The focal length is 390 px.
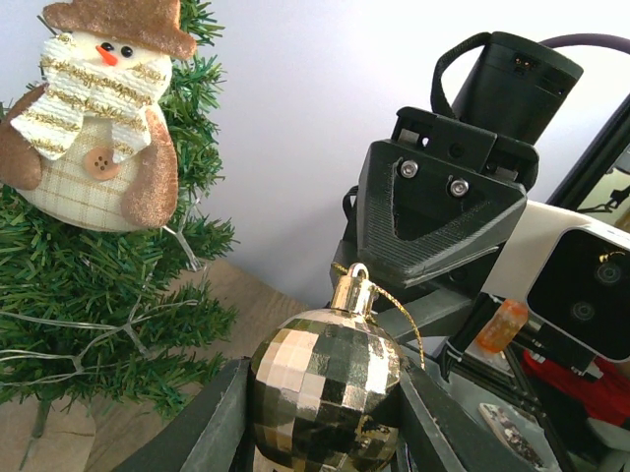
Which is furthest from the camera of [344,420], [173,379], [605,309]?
[173,379]

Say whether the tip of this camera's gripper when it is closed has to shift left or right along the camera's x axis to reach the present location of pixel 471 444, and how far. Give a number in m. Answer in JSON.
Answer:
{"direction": "right", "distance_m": 0.022}

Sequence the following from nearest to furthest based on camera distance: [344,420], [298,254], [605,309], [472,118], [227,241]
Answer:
1. [344,420]
2. [605,309]
3. [472,118]
4. [227,241]
5. [298,254]

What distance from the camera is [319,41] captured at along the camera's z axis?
73.7cm

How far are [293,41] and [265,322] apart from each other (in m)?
0.543

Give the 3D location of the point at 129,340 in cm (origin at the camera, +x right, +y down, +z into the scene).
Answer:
(-13.2, 7.0, 26.6)

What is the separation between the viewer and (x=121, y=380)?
0.863 ft

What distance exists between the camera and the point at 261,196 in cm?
85.4

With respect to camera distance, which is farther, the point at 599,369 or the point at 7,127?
the point at 599,369

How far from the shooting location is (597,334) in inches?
6.01

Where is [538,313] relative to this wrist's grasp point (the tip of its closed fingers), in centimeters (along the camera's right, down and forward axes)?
(9.7, -0.2, 7.4)

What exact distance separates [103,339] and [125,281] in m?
0.062

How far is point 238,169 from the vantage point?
845 mm

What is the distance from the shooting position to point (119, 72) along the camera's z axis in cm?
16.8

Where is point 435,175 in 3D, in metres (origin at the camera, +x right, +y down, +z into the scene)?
(0.048, -0.027, 0.160)

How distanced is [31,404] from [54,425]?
3.5cm

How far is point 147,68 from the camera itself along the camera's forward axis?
170mm

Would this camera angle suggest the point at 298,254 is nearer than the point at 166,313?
No

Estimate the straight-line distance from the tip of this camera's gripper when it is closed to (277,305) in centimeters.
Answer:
70.7

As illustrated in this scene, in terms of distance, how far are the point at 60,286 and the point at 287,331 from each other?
8.67 inches

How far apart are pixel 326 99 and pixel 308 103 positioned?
3.7 centimetres

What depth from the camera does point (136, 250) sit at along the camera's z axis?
22.1 cm

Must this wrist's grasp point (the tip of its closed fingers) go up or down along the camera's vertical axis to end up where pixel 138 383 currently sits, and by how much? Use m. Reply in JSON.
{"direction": "down", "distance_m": 0.064}

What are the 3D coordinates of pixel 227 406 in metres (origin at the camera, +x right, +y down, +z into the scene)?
(-0.016, 0.029, 0.067)

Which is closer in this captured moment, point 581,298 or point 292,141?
point 581,298

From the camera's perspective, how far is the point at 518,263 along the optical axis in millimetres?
174

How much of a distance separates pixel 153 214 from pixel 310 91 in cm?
65.2
